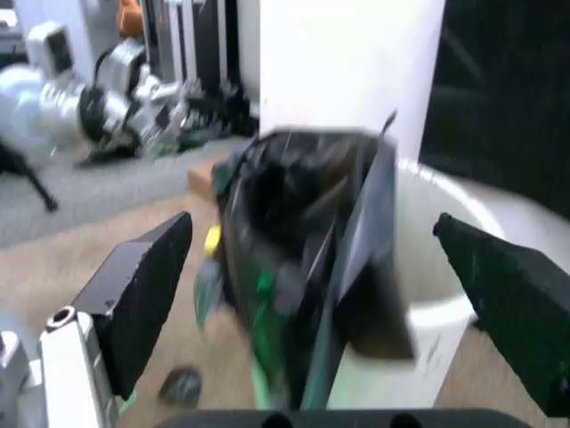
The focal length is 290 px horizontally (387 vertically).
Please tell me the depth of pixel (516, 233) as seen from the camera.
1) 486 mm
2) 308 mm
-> 1
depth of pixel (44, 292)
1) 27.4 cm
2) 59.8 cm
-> 2
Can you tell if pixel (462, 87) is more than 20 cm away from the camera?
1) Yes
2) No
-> 1
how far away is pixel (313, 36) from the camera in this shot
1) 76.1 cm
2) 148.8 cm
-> 1
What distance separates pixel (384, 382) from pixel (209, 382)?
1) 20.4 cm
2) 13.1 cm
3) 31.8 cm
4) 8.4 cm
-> 3
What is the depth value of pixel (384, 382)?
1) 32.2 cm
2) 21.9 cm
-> 2
